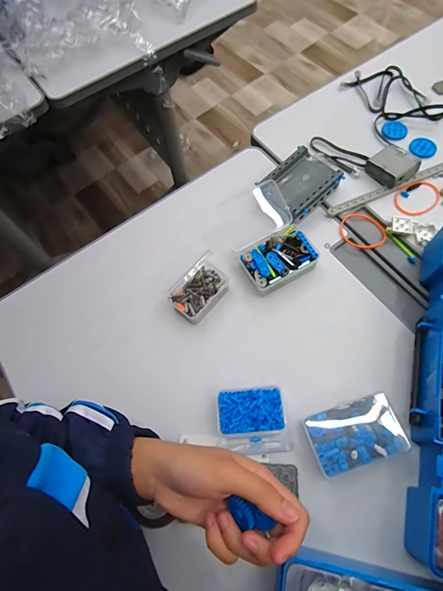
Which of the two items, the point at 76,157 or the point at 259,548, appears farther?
the point at 76,157

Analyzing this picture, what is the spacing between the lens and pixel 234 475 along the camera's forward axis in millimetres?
266

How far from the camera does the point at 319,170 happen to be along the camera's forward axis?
0.51 meters

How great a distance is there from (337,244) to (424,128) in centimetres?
26.3

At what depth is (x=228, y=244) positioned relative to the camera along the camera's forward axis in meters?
0.51

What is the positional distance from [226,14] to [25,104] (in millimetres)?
458

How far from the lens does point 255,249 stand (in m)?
0.47

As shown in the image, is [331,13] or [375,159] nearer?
[375,159]

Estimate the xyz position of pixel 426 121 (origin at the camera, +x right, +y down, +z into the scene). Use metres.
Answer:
(0.330, -0.280, 0.571)

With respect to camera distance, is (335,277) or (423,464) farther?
(335,277)

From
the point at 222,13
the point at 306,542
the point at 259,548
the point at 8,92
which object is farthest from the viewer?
the point at 222,13

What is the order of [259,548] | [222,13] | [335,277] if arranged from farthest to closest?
1. [222,13]
2. [335,277]
3. [259,548]

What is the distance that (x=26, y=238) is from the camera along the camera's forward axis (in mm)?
1148

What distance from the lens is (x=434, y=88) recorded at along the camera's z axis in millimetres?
597

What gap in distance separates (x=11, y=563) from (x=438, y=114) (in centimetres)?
72.3

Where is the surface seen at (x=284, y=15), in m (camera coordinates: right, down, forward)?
(0.303, -1.334, 1.690)

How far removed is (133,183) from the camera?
144.5 cm

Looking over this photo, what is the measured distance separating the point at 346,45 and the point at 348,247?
1595 mm

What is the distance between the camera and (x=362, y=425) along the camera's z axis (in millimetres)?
380

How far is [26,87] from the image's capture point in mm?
666

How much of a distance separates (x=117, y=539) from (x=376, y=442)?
0.880ft

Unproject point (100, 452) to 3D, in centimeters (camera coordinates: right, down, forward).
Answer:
(-11.0, 14.2, 32.0)

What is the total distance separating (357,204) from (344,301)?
0.15 metres
